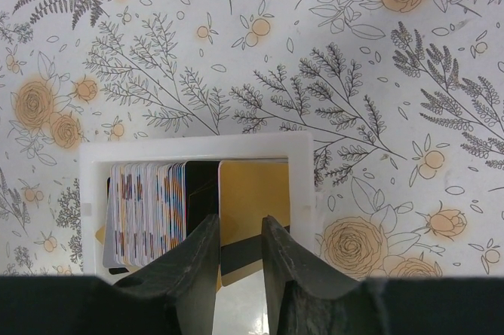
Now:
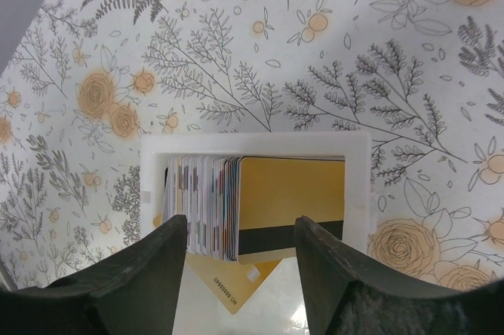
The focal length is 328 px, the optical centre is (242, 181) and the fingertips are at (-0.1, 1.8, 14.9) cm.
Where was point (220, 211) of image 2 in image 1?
[166, 219]
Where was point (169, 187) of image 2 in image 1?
[112, 198]
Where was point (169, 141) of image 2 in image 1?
[110, 148]
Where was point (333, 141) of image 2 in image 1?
[276, 142]
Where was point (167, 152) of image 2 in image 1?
[109, 160]
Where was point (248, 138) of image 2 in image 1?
[192, 143]
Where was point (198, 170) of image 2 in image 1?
[141, 178]
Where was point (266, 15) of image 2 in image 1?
[210, 20]
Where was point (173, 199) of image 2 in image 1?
[116, 210]
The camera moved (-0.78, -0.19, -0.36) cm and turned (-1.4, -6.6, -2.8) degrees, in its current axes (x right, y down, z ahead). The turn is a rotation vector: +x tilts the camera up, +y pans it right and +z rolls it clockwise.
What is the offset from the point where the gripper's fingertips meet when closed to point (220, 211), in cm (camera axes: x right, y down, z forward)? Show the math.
In image 1: (166, 219)
Lens distortion: small
Without the rotation = (166, 219) rotated by (1.4, 6.6, 2.8) degrees = (204, 207)
Parallax in x = 204 - 220 = -16 px
Pixels from centre = 204 - 242 = -38 px
Depth = (focal length * move right - pixels from centre * move ahead) / parallax = (328 * (-0.78) - (-38) * (-0.36)) / (-16) = (-255.84 - 13.68) / (-16) = -269.52 / (-16) = 16.8 cm
Right of the camera = (x - centre x) * depth / focal length = (220 - 242) * 16.8 / 328 = -1.1 cm
Down from the camera = (y - centre y) * depth / focal length = (211 - 181) * 16.8 / 328 = 1.5 cm
Offset = (right, down, depth) - fingertips = (-1.1, 1.5, 16.8) - (-0.1, 1.8, 14.9) = (-1.0, -0.3, 1.9) cm
Would the fingertips close on that exact spot? maybe
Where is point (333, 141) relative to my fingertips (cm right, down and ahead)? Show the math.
In image 1: (276, 142)
Lens distortion: small
Without the rotation = (276, 142) rotated by (1.4, 6.6, 2.8) degrees = (317, 136)
Parallax in x = 317 - 333 = -16 px
Pixels from centre = 317 - 242 = 75 px
Depth = (focal length * move right - pixels from centre * move ahead) / parallax = (328 * (-0.78) - 75 * (-0.36)) / (-16) = (-255.84 - (-27)) / (-16) = -228.84 / (-16) = 14.3 cm
Right of the camera = (x - centre x) * depth / focal length = (333 - 242) * 14.3 / 328 = 4.0 cm
Down from the camera = (y - centre y) * depth / focal length = (141 - 181) * 14.3 / 328 = -1.7 cm
Offset = (right, down, depth) - fingertips = (4.0, -1.7, 14.3) - (-0.1, 1.8, 14.9) = (4.1, -3.5, -0.6) cm
Would the fingertips close on that exact spot? no
